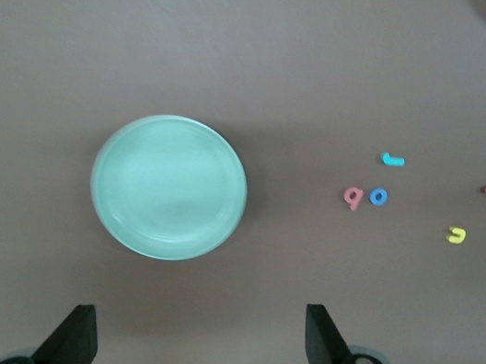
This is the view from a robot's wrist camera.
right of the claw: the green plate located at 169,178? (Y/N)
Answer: N.
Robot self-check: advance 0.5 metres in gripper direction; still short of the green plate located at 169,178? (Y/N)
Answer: N.
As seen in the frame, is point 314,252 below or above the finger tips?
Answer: Above.
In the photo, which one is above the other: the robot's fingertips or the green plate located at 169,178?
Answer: The green plate located at 169,178.
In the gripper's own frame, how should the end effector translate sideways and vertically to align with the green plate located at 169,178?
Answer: 0.065 metres to the left / 0.032 metres up.
